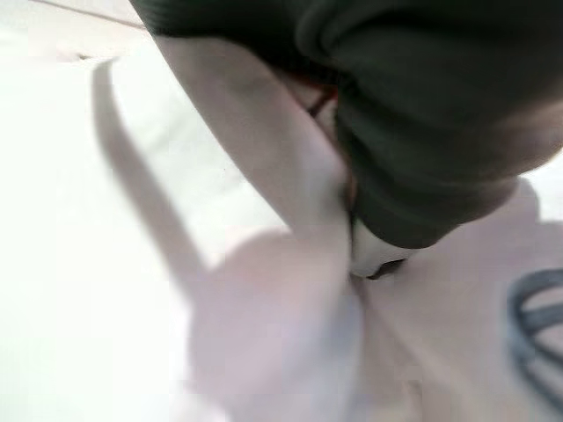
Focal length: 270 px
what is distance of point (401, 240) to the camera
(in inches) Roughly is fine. 3 inches
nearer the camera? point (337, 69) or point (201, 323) Point (337, 69)
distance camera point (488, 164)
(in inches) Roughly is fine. 2 inches
